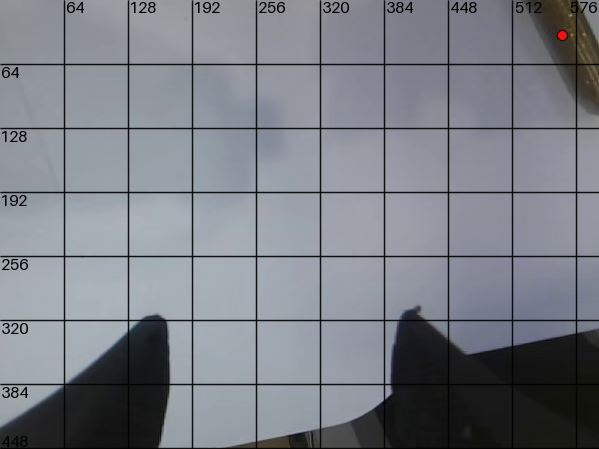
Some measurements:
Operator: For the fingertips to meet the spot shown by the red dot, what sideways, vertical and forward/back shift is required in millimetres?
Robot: Right by 112 mm / up by 68 mm / forward by 113 mm
